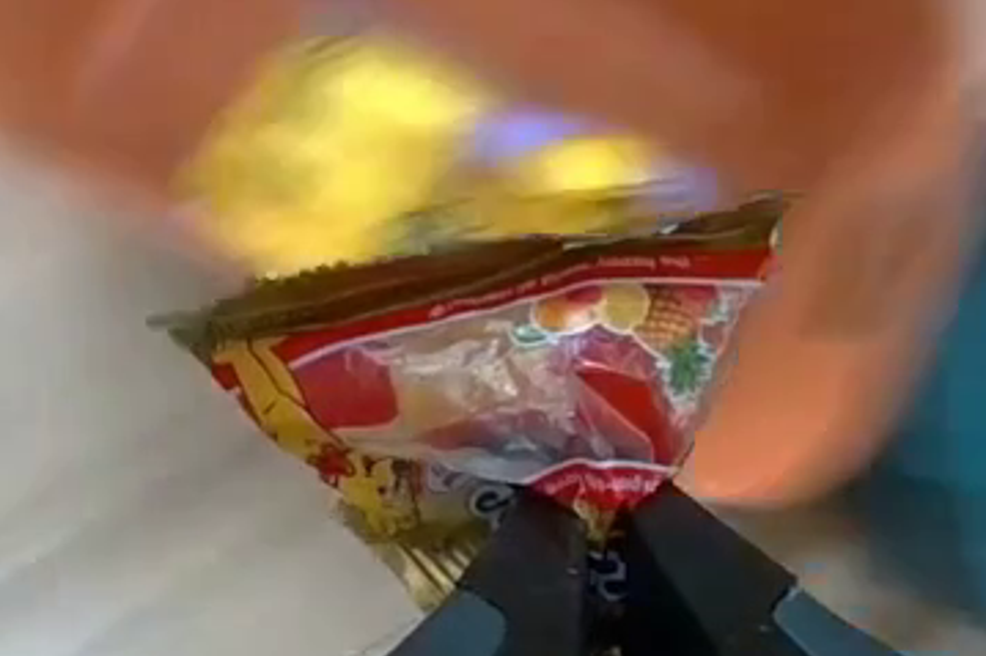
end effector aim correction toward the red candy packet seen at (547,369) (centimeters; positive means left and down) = 0.8, -2.2
